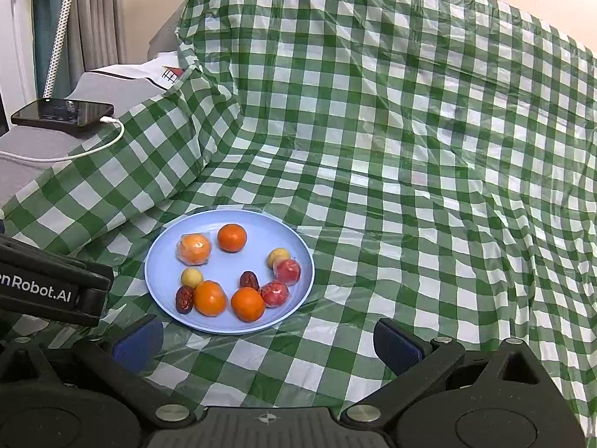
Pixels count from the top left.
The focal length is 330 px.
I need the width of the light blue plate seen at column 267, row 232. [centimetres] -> Best guess: 19.9 cm.
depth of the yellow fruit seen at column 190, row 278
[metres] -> About 0.357 m.
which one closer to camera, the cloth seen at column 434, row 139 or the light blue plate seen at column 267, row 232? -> Pretty sure it's the light blue plate.
